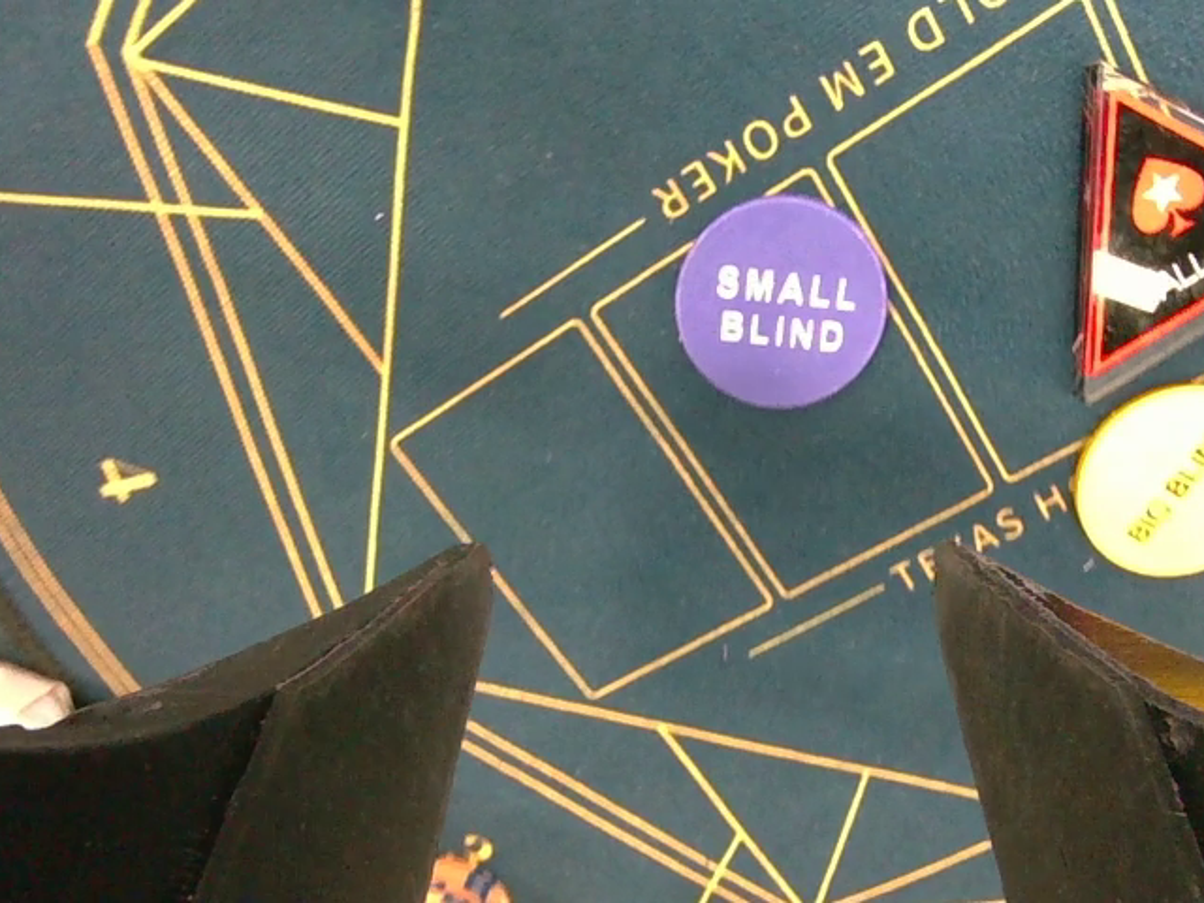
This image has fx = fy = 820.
If x increases rightward in the image, is the image x of the purple-blue disc minus the image x of the chip at [1180, 480] positive or negative? Format: JSON
=> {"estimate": "negative"}
Would pulling the purple-blue disc toward the chip at [1180, 480] mean dragging it to the right in the image? Format: JSON
=> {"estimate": "yes"}
Were the photo printed and hung upside down on a wall, which of the purple-blue disc or the chip at [1180, 480] would be seen nearer the ceiling? Format: JSON
=> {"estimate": "the chip"}
